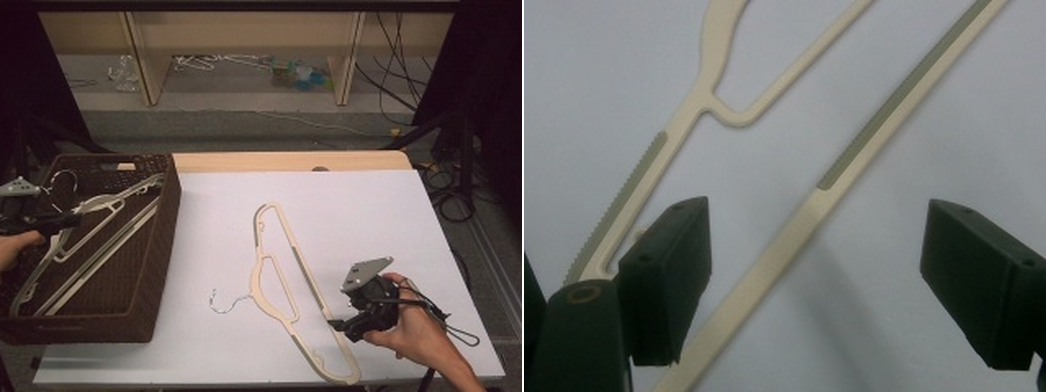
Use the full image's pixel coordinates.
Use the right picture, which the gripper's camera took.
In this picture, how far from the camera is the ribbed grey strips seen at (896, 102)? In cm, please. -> 17.7 centimetres
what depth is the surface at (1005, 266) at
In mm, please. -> 69 millimetres
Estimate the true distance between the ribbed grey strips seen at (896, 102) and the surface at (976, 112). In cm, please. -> 4.1 centimetres
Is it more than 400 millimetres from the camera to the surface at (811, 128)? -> no
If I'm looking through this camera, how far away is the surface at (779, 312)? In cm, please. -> 15.1 centimetres
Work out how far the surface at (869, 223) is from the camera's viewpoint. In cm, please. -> 16.2 centimetres
